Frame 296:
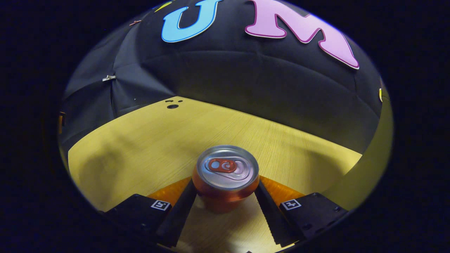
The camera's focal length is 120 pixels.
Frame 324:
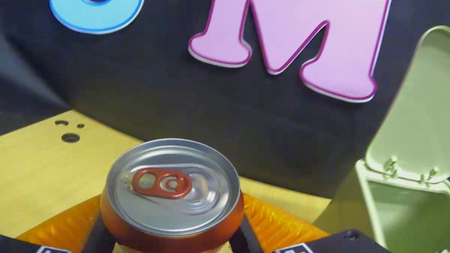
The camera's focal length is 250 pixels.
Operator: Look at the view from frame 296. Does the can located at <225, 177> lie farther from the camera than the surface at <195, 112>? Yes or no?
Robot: No.
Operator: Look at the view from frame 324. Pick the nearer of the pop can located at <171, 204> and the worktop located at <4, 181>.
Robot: The closer one is the pop can.
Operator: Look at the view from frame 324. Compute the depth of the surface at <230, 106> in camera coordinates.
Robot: It's about 49.1 centimetres away.
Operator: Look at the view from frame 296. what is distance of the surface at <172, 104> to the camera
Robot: Looks like 50.2 centimetres.
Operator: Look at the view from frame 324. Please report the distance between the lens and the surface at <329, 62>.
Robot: About 38.0 centimetres from the camera.
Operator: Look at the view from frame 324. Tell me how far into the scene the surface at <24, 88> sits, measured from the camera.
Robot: It's roughly 56.8 centimetres from the lens.
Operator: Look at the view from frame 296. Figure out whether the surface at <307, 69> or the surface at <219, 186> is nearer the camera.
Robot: Going with the surface at <219, 186>.
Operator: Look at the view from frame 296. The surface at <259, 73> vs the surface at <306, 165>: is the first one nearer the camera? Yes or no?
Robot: No.
